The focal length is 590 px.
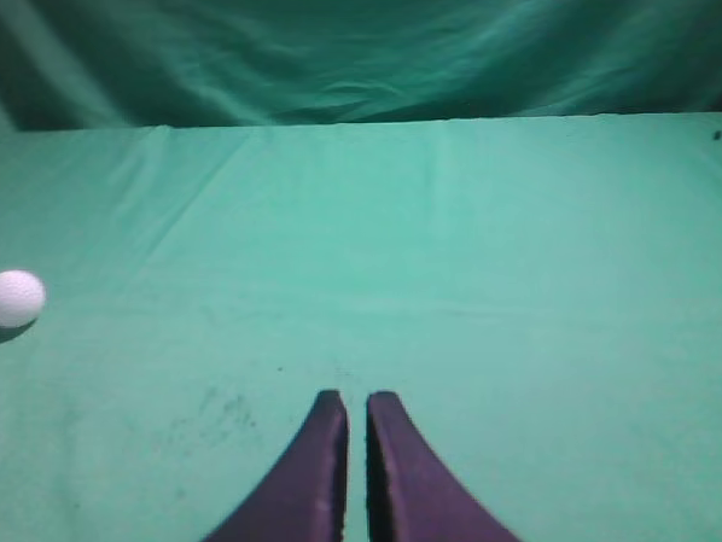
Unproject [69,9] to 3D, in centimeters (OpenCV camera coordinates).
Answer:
(-34.5, -31.0, 69.8)

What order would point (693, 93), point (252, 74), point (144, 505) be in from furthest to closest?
1. point (252, 74)
2. point (693, 93)
3. point (144, 505)

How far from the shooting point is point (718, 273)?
0.404 meters

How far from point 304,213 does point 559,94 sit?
34.0 centimetres

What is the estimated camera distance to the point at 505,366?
0.348m

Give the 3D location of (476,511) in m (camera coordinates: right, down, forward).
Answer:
(0.015, 0.030, 0.076)

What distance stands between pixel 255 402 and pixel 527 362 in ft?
0.522

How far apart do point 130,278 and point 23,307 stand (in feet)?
0.258

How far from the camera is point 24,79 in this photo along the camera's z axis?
0.755m

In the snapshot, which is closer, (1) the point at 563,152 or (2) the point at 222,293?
(2) the point at 222,293

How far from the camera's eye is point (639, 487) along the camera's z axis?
0.276 metres

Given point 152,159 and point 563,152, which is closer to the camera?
point 563,152

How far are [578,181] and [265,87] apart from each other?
39.3cm

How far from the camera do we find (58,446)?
33.2 cm

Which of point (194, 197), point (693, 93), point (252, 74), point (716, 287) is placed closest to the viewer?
point (716, 287)

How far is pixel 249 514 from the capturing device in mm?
73

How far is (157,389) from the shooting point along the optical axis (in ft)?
1.183

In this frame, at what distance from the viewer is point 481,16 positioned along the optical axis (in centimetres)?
63.5

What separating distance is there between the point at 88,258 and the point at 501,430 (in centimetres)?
36.8

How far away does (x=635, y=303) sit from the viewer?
15.15 inches

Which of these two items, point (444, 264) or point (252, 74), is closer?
point (444, 264)

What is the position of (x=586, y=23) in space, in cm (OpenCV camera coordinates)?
(23.6, -26.0, 62.3)

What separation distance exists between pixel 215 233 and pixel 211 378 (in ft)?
0.597
